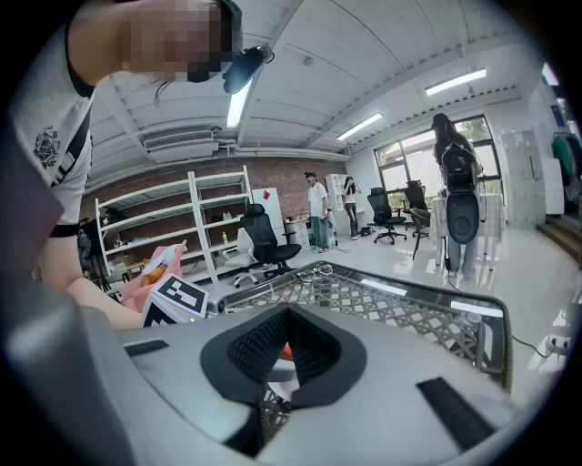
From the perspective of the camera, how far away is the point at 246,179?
87.34 inches

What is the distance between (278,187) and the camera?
3.13 metres

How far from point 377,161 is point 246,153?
3.63m

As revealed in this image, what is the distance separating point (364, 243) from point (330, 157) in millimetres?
2644

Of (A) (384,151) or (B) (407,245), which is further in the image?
(A) (384,151)

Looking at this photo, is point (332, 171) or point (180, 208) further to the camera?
point (332, 171)

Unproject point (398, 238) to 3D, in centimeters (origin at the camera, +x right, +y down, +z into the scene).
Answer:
(211.9, 7.5, 230.0)

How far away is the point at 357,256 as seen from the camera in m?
1.99

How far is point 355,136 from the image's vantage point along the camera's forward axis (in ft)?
10.06

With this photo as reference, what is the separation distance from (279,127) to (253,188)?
1.40 m

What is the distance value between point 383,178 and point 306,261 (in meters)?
3.46

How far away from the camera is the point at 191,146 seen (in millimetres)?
1786

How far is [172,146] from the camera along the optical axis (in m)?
1.63

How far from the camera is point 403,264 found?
139.9cm

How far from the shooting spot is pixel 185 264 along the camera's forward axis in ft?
7.45

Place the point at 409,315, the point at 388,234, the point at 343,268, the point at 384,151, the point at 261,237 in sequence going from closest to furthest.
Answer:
the point at 409,315 → the point at 343,268 → the point at 261,237 → the point at 388,234 → the point at 384,151

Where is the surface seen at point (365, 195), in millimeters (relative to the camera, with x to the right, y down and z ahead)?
(2287, -1191, 3848)

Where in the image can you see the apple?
(286, 350)
